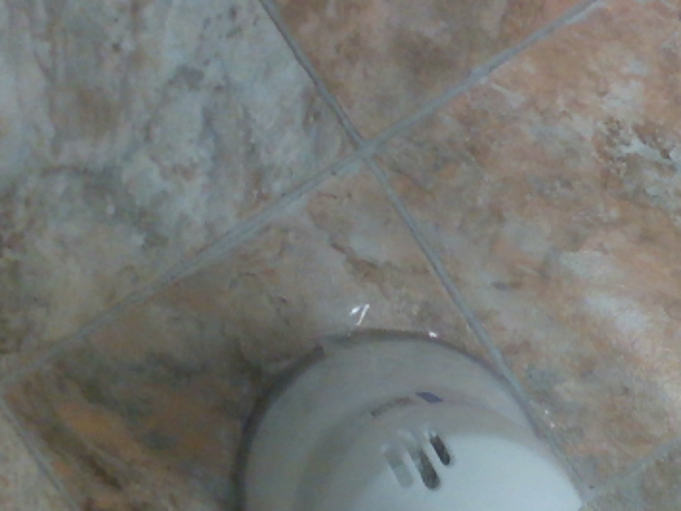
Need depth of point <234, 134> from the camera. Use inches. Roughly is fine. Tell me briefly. Looks like 21 inches.
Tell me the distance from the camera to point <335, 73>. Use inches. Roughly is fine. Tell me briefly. Maybe 21 inches.
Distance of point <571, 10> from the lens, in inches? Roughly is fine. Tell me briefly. About 22 inches from the camera.
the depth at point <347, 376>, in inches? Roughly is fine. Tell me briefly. 20 inches.
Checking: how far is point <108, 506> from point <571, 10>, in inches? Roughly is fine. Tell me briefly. Around 12 inches, point to point.
